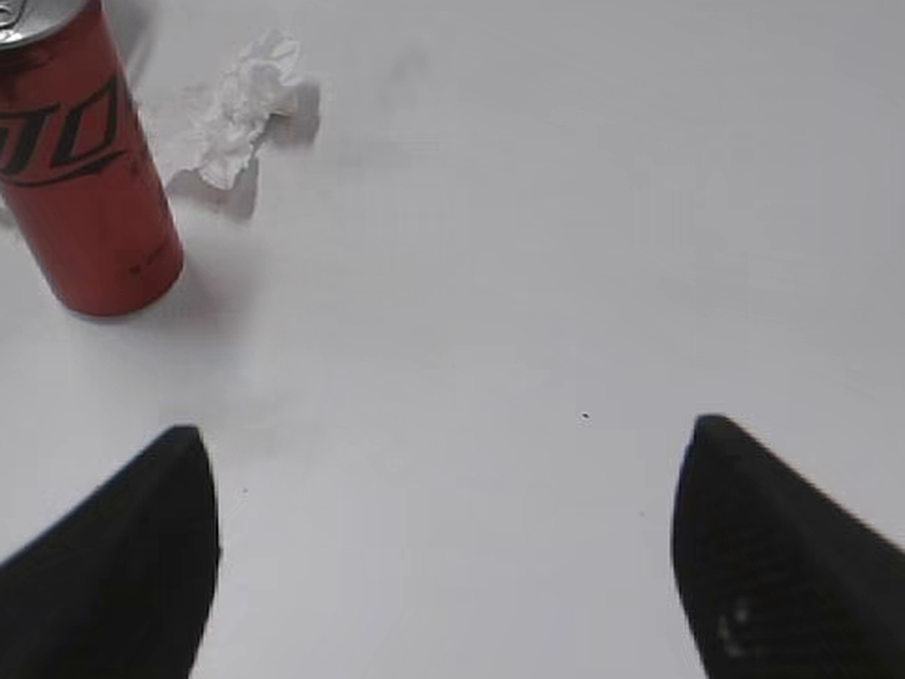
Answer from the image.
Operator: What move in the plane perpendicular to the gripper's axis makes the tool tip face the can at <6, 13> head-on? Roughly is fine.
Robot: Slide 5 inches left and 1 inch up.
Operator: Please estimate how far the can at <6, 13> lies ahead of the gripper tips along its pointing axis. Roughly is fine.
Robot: 8 inches forward.
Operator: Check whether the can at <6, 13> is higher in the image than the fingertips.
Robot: Yes.
